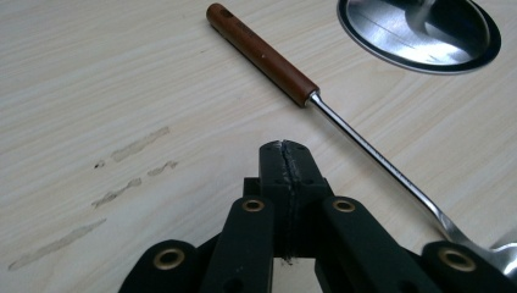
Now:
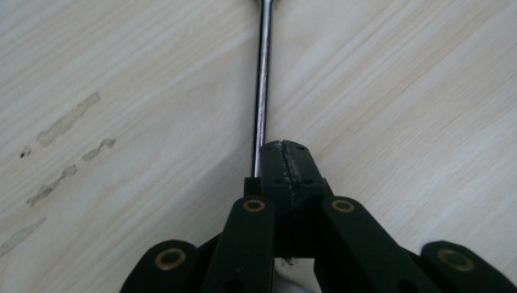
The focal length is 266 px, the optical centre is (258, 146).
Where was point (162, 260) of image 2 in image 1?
on the gripper
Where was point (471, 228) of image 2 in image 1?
hidden
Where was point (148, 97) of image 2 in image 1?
[208, 134]
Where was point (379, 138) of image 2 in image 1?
[384, 182]
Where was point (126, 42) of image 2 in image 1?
[195, 96]
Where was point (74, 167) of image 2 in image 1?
[139, 180]
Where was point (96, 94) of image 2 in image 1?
[167, 128]
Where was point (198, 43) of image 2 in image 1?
[249, 103]
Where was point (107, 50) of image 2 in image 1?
[180, 100]
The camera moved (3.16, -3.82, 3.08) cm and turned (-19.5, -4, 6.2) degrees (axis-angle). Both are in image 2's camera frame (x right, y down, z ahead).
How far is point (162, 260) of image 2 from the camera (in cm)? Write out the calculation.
Same point in image 1: it moves with the camera, so can't triangulate
Depth by eye ≈ 5.7 cm
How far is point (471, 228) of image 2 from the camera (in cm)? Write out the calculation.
Same point in image 1: hidden, so can't triangulate
Depth by eye ≈ 11.5 cm
